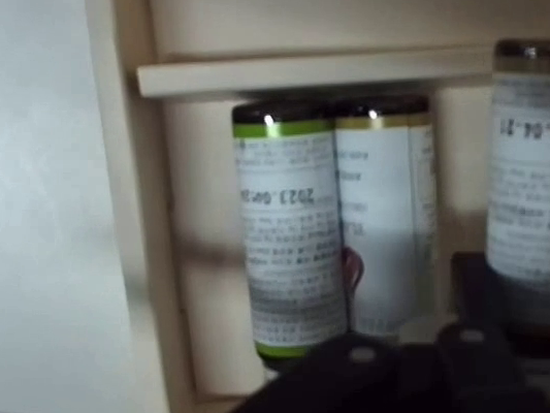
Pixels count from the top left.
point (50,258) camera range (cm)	20.4
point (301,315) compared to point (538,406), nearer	point (538,406)
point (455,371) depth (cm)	11.2
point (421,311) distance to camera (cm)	18.0
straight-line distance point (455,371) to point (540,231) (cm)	4.6
